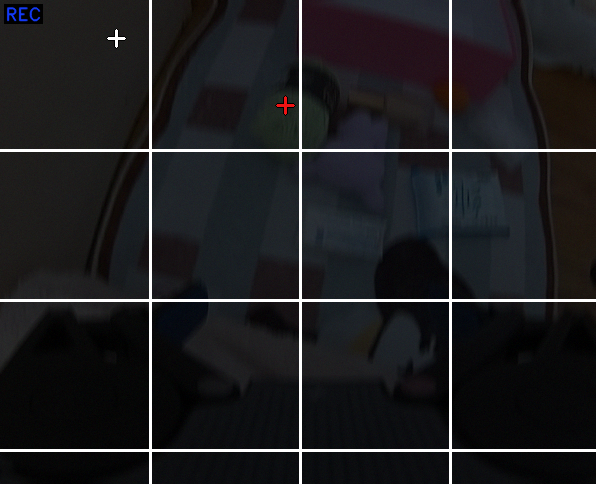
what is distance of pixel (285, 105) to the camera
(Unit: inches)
12.5 inches
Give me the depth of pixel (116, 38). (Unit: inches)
11.5 inches
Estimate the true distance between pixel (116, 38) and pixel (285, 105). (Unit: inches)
8.2 inches
